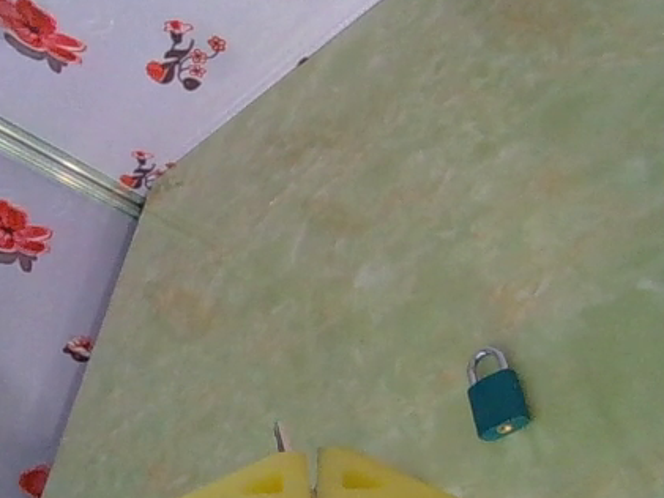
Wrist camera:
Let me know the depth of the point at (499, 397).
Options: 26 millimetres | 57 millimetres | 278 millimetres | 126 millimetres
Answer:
278 millimetres
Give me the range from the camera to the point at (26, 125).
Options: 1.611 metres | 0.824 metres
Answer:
0.824 metres
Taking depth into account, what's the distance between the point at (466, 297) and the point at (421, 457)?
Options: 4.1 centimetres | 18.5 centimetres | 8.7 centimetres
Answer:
8.7 centimetres
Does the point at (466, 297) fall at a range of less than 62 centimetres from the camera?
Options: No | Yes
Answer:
Yes
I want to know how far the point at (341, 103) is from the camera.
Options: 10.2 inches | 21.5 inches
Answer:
21.5 inches
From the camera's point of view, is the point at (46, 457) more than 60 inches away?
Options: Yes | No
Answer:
No
